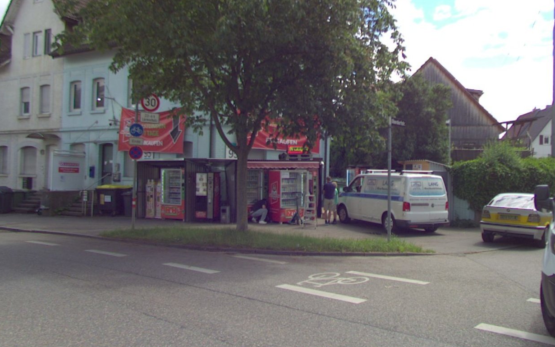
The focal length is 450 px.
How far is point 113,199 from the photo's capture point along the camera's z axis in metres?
19.7

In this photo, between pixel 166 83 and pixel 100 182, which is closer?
pixel 166 83

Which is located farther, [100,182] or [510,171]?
[100,182]

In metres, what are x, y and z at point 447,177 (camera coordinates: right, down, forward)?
(6.49, 0.14, 16.68)

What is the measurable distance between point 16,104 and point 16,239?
14.8 m

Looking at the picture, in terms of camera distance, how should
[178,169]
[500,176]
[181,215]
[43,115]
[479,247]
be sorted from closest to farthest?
[479,247] → [500,176] → [181,215] → [178,169] → [43,115]

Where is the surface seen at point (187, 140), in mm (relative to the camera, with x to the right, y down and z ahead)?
(-3712, -1332, 19020)

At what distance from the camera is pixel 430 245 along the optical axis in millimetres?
11774

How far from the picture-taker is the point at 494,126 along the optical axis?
2547cm

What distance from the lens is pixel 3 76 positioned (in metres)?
26.3

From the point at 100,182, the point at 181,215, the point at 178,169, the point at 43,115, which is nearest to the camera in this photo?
the point at 181,215

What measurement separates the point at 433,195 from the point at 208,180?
321 inches

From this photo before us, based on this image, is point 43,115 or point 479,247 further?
point 43,115

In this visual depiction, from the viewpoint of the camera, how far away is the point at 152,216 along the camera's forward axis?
18547 millimetres

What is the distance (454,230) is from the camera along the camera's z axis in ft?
50.9

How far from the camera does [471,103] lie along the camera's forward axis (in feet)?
84.7

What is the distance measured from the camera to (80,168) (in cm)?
2180

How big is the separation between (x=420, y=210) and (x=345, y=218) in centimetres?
373

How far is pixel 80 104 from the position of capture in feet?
74.4

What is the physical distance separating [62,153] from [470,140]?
69.8 feet

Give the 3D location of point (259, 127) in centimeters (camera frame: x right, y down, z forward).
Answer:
(-43, -119, 1189)

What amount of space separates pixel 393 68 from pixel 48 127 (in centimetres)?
1954

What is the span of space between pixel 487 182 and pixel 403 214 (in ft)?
13.9
